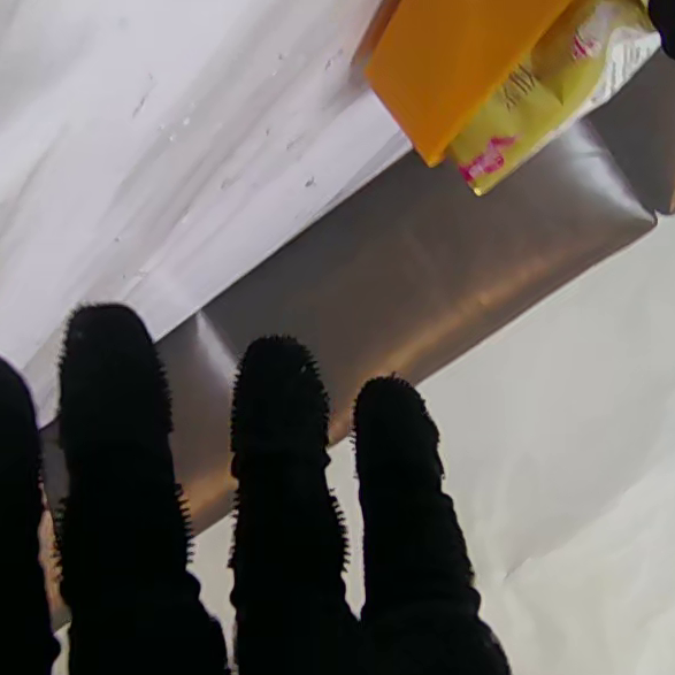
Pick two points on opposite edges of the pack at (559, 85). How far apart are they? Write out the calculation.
True size: about 3.7 cm
Endpoints: (525, 57), (589, 110)
Apparent size = sqrt((589 - 525)^2 + (110 - 57)^2) = 83 px
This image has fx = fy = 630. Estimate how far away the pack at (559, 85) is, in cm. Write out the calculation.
Depth = focal length * true size / apparent size = 630 * 3.7 / 83 = 28.1 cm
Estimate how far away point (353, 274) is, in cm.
59.1
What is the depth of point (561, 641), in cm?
56.3
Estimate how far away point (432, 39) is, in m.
0.283
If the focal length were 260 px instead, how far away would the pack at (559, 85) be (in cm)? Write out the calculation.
Depth = focal length * true size / apparent size = 260 * 3.7 / 83 = 11.6 cm
